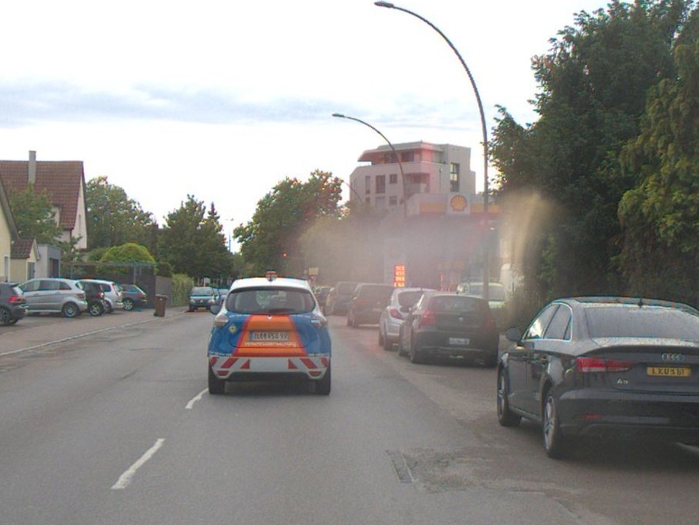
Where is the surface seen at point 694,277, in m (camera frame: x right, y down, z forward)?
(6.21, 0.26, 22.48)

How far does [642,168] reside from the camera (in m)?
22.9

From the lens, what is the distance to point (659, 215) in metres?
21.6

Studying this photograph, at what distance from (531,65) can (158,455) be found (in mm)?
17177

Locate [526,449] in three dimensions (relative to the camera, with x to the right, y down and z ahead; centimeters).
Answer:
(162, 163, 1140)

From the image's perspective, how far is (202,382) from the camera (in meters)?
19.0

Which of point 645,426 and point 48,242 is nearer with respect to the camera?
point 645,426

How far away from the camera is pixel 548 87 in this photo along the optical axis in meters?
26.8

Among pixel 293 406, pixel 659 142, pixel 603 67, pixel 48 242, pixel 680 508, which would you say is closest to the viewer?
pixel 680 508

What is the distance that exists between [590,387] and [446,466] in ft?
4.58

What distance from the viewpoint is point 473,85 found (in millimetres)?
39173

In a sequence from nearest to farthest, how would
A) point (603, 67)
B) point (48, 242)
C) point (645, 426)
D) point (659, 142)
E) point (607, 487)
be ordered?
point (607, 487), point (645, 426), point (659, 142), point (603, 67), point (48, 242)

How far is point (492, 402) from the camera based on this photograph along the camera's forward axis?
16083mm

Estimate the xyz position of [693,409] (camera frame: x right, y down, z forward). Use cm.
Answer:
(288, 117, 1046)

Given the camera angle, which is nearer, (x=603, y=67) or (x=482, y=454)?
(x=482, y=454)

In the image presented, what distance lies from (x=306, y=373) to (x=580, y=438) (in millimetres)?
5831

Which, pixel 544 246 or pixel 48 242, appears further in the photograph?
pixel 48 242

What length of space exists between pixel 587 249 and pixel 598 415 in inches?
641

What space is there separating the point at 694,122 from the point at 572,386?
12826 mm

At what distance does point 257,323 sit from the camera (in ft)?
53.4

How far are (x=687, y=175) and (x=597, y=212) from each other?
2.42 meters

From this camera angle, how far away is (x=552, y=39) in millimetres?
25656

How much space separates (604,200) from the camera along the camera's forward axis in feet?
79.9
